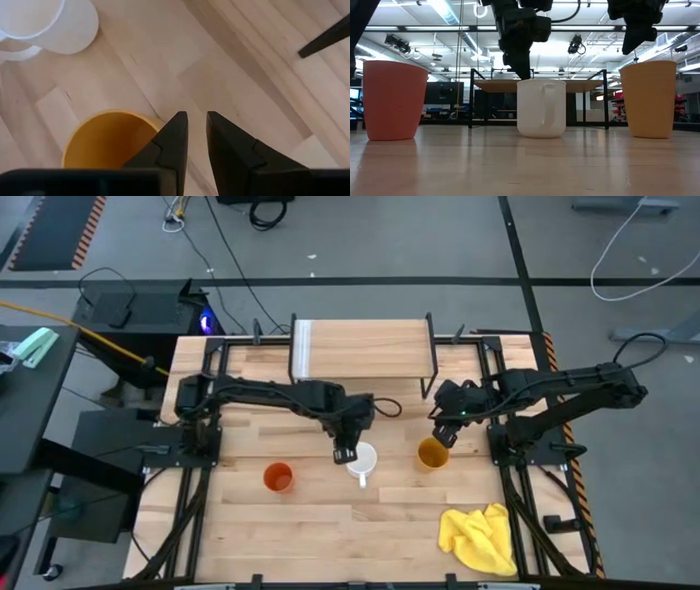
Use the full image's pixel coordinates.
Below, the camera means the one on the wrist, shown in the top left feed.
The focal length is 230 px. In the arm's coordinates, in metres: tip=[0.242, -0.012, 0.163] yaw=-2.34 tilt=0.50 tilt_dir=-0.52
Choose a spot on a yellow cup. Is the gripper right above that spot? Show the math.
Yellow cup: at (105, 138)
Spot straight below the gripper: (206, 112)
Error right in the picture ≈ -0.096 m
Error up in the picture ≈ -0.023 m
Picture right, in the arm's axes = (cos(yaw), sin(yaw)) = (cos(-2.34), sin(-2.34)) = (-0.696, -0.718)
Picture up, in the arm's axes = (-sin(yaw), cos(yaw)) = (0.718, -0.696)
Move = error right × picture right + error up × picture up = -0.096 × (-0.696, -0.718) + (-0.023) × (0.718, -0.696) = (0.050, 0.085) m
New position = tip + move = (0.242, -0.012) + (0.050, 0.085) = (0.292, 0.073) m
Length of the move = √(0.050² + 0.085²) = 0.099 m
Lined up (within 0.02 m)? 0.099 ≥ 0.02, so no
